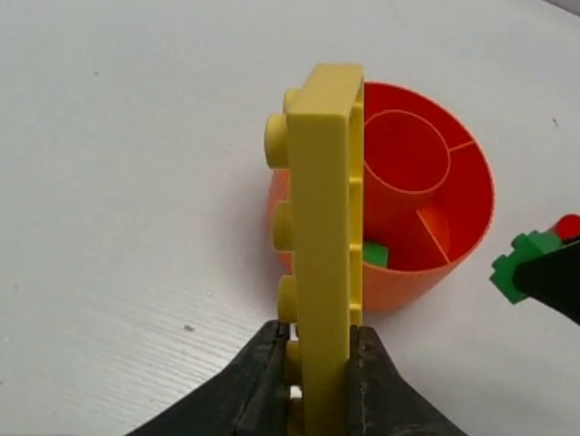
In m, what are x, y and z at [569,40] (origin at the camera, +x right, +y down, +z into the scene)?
(0.304, -0.192, 0.666)

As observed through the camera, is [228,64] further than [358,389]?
Yes

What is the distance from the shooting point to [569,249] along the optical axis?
0.27m

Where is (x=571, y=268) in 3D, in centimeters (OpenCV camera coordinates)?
(12.9, 2.3, 27.5)

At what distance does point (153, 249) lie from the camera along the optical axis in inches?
18.02

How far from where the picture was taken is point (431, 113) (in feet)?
1.49

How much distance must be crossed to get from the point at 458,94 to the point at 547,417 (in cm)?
30.6

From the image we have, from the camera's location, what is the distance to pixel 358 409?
0.09 m

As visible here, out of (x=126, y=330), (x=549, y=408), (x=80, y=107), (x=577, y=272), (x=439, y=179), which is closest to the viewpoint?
(x=577, y=272)

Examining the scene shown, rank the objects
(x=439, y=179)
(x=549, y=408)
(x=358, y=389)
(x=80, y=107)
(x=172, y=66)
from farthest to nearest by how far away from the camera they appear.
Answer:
1. (x=172, y=66)
2. (x=80, y=107)
3. (x=549, y=408)
4. (x=439, y=179)
5. (x=358, y=389)

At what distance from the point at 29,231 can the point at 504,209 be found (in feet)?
1.25

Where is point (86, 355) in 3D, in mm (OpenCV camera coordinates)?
(-132, 90, 413)

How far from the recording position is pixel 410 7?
636mm

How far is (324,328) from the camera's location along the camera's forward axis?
117mm

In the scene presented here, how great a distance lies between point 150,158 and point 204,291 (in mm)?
117

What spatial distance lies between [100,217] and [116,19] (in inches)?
7.43

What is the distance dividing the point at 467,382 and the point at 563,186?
0.23m

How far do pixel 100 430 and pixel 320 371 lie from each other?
1.032ft

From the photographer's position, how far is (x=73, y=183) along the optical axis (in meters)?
0.47

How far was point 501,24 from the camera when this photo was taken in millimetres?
654

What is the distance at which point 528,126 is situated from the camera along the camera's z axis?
23.37 inches

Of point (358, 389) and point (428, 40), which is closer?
point (358, 389)

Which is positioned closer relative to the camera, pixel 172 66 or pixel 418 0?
pixel 172 66
